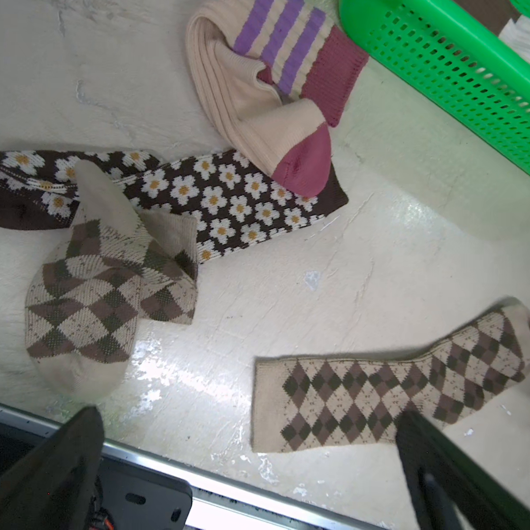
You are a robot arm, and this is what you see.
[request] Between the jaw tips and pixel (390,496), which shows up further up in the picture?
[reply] the jaw tips
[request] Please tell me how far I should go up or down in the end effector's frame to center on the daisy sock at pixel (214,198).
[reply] 2.3 cm up
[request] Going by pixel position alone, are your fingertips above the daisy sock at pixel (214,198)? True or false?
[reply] false
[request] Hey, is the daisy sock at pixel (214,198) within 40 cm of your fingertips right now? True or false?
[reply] true
